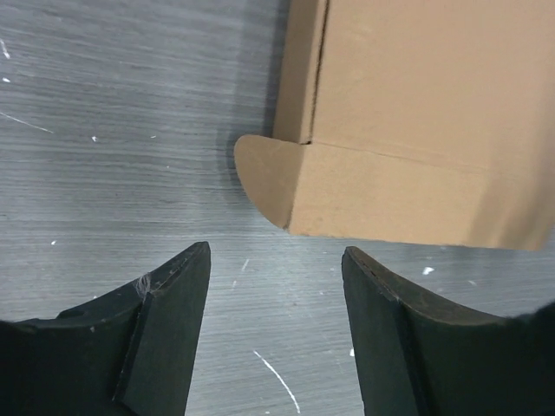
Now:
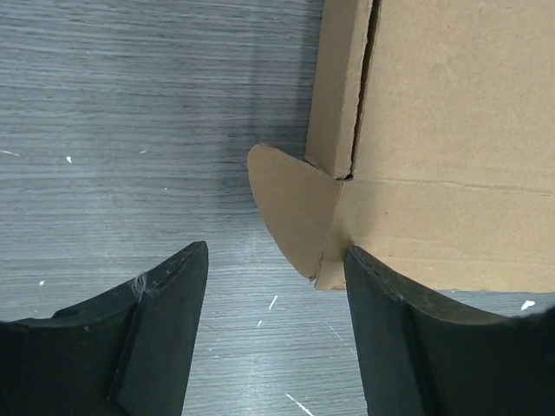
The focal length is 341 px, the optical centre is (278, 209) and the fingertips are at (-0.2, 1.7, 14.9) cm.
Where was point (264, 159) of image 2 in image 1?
[248, 144]
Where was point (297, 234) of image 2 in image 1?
[272, 192]
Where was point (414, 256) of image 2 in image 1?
[353, 210]
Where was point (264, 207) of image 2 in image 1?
[245, 179]
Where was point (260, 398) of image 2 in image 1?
[232, 355]
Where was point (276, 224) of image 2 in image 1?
[255, 191]
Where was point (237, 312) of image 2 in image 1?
[216, 273]
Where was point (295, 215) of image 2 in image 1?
[271, 178]
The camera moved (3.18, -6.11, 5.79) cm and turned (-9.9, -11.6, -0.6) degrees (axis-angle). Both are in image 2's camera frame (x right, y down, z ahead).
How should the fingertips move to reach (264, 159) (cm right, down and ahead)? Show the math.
Same point in image 1: (248, 144)
Lens distortion: small
With the camera's turn undone = (248, 144) rotated by (9.9, 11.6, 0.6) degrees = (319, 80)
Disparity in y = 80 - 159 = -79 px
Pixels from centre = 80 - 209 = -129 px
Depth = (focal length * move down - pixels from centre * move ahead) / disparity = (341 * (-6.11) - (-129) * 5.79) / (-79) = (-2083.51 - (-746.91)) / (-79) = -1336.6 / (-79) = 16.9 cm
Right of the camera = (x - centre x) * depth / focal length = (264 - 278) * 16.9 / 341 = -0.7 cm
Down from the camera = (y - centre y) * depth / focal length = (159 - 209) * 16.9 / 341 = -2.5 cm
From the fingertips = (right, down, depth) - fingertips = (-0.7, -2.5, 16.9) - (-0.2, 1.7, 14.9) = (-0.5, -4.2, 2.0) cm
Between the fingers? no
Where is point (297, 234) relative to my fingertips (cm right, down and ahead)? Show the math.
Same point in image 1: (272, 192)
Lens distortion: small
With the camera's turn undone = (272, 192) rotated by (9.9, 11.6, 0.6) degrees = (343, 131)
Disparity in y = 131 - 234 = -103 px
Pixels from centre = 131 - 209 = -78 px
Depth = (focal length * move down - pixels from centre * move ahead) / disparity = (341 * (-6.11) - (-78) * 5.79) / (-103) = (-2083.51 - (-451.62)) / (-103) = -1631.89 / (-103) = 15.8 cm
Right of the camera = (x - centre x) * depth / focal length = (297 - 278) * 15.8 / 341 = 0.9 cm
Down from the camera = (y - centre y) * depth / focal length = (234 - 209) * 15.8 / 341 = 1.2 cm
From the fingertips = (right, down, depth) - fingertips = (0.9, 1.2, 15.8) - (-0.2, 1.7, 14.9) = (1.1, -0.5, 0.9) cm
Between the fingers? maybe
